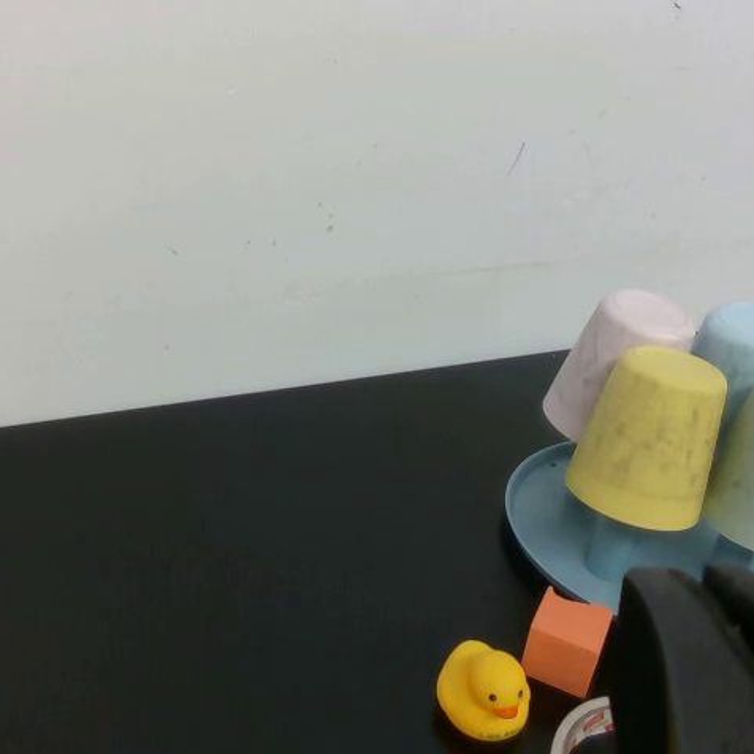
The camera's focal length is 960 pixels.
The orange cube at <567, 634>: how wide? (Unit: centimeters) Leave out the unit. 3.5
